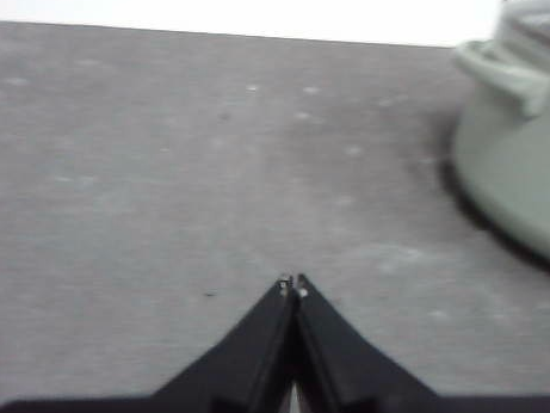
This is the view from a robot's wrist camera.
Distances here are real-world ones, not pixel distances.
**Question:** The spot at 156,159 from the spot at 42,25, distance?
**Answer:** I get 15 inches.

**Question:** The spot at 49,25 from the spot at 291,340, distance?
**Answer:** I get 28 inches.

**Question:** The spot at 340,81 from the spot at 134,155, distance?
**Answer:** I get 11 inches.

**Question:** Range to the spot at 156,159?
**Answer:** Estimated at 17 inches.

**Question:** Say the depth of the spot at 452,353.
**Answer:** It's roughly 11 inches from the lens.

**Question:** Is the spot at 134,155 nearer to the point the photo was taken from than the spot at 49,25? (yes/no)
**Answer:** Yes

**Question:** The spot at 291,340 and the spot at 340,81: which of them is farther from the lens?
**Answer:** The spot at 340,81 sits farther back.

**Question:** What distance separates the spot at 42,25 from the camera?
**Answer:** About 28 inches from the camera.

